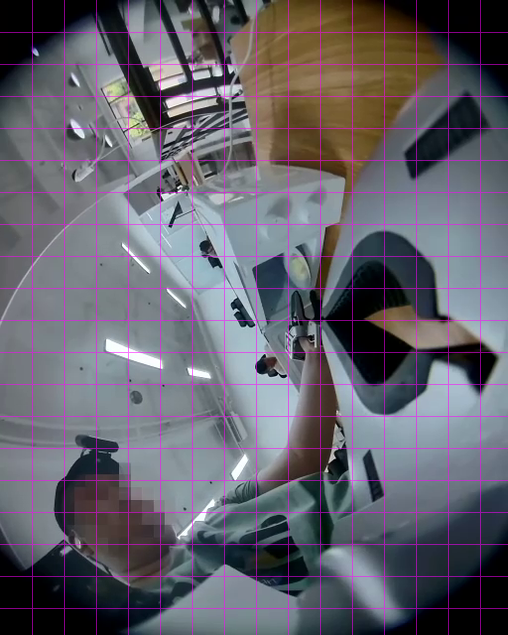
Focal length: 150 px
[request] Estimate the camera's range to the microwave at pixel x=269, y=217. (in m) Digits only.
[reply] 0.19
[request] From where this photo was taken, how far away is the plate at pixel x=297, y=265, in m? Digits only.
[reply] 0.46
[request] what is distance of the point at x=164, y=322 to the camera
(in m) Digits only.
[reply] 5.06
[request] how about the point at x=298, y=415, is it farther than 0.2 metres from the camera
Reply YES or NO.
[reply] YES
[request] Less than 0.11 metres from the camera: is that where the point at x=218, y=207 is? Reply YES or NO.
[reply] NO
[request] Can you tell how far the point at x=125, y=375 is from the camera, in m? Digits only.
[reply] 2.35
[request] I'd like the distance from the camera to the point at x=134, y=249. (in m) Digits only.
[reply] 4.01
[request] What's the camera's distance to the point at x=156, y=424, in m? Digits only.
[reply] 2.13
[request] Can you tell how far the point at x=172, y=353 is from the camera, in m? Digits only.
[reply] 4.55
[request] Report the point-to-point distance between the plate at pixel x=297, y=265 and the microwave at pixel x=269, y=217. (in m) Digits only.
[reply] 0.29
